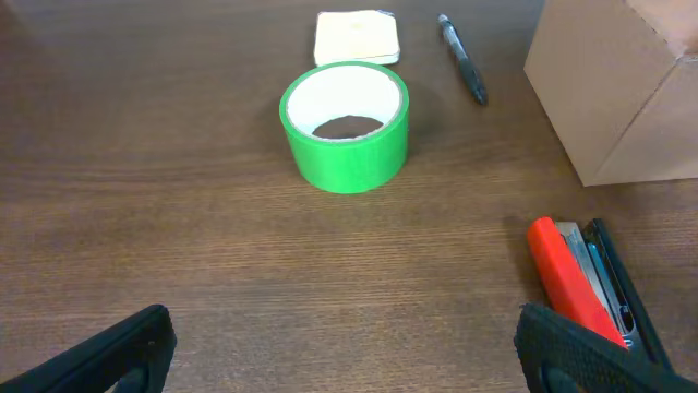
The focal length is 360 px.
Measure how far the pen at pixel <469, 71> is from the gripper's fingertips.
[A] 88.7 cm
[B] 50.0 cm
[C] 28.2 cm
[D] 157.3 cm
C
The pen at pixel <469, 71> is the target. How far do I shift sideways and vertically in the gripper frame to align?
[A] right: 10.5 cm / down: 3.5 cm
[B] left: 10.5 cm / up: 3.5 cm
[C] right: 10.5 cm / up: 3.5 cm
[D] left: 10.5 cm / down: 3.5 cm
C
